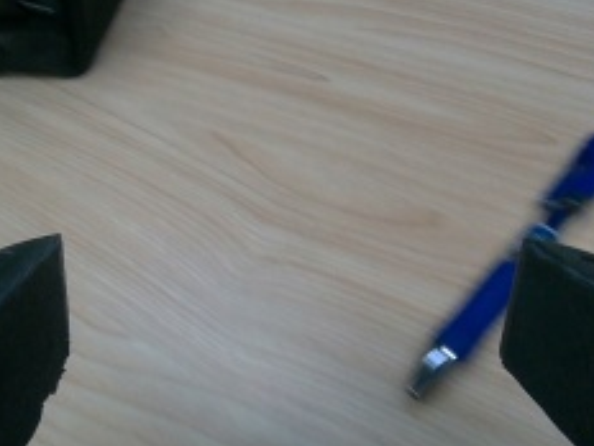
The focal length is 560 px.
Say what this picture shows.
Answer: A blurry view of a light wood-grain surface with a blue item with a metal end on the right, a black object in the top left corner, and dark gripper fingers at the left and right edges.
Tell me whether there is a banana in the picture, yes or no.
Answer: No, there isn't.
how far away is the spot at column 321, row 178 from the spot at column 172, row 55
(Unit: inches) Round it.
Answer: 5 inches
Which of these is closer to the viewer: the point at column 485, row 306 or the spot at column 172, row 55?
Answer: the point at column 485, row 306
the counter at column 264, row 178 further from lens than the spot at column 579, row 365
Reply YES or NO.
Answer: YES
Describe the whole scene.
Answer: The camera looks at a pale surface with a wood-grain pattern, framed by two dark gripper fingers at the left and right edges. A narrow blue item with silvery metal parts lies on the right side, partly hidden by the right finger. Part of a black object is visible in the top left corner.
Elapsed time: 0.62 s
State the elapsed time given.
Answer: 0.62 s
